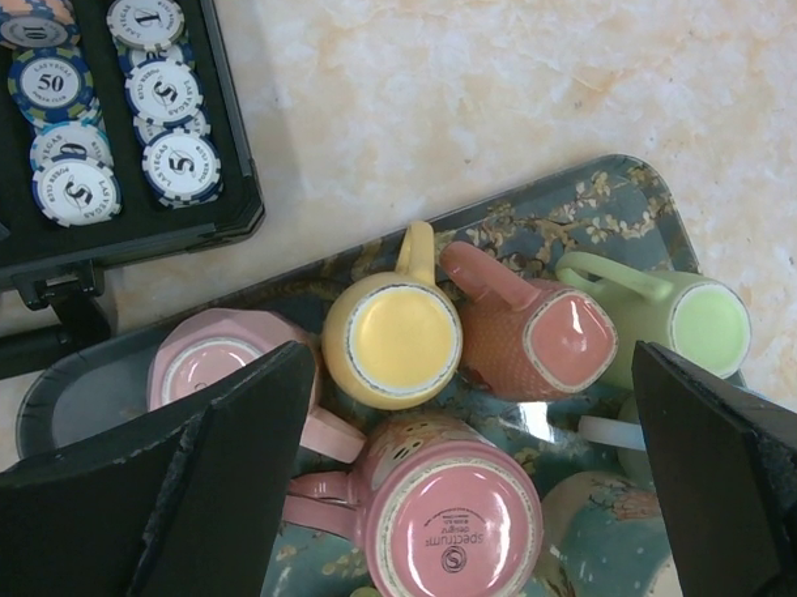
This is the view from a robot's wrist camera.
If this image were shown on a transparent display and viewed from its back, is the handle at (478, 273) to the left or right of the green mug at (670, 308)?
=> right
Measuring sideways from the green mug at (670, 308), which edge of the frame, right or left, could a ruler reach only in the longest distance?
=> left
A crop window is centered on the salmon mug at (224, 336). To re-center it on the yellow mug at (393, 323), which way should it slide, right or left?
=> right
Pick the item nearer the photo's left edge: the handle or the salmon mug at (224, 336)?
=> the salmon mug
